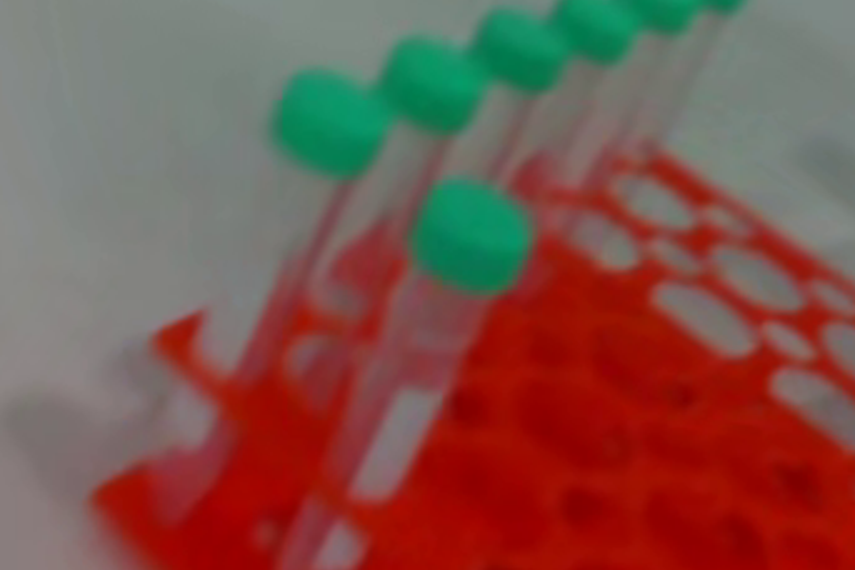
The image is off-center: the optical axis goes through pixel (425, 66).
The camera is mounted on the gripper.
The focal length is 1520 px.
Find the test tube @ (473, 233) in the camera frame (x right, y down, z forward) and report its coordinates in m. (0.008, 0.027, 0.250)
